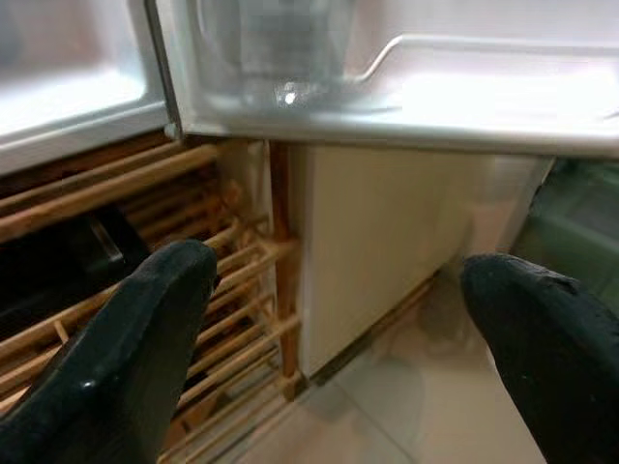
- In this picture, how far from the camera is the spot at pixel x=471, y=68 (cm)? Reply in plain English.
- The spot at pixel x=471, y=68 sits 27.4 cm from the camera.
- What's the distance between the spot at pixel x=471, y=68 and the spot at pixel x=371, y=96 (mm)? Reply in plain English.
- From the spot at pixel x=471, y=68 to the spot at pixel x=371, y=96 it is 73 mm.
